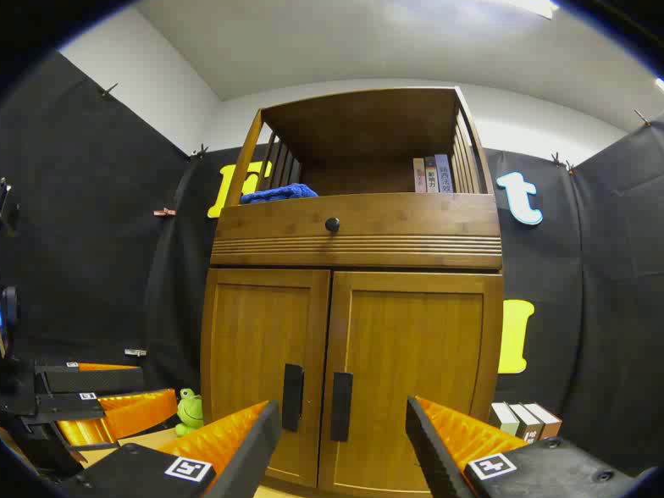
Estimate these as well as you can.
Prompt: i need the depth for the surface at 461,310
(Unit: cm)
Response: 36.6 centimeters

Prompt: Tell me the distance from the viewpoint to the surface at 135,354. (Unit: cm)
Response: 80.5 centimeters

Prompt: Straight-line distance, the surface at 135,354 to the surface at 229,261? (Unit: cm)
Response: 78.8 centimeters

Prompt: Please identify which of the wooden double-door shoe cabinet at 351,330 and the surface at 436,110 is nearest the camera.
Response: the wooden double-door shoe cabinet at 351,330

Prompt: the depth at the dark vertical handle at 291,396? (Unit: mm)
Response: 370 millimeters

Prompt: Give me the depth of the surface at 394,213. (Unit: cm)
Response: 45.5 centimeters

